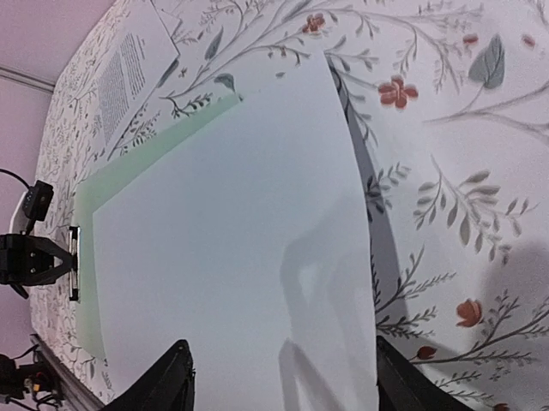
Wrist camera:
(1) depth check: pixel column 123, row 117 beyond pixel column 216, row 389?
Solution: yes
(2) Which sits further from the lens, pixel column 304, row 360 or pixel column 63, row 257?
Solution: pixel column 63, row 257
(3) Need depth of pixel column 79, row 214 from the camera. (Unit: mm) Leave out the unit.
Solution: 329
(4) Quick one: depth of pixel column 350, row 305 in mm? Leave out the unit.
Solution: 125
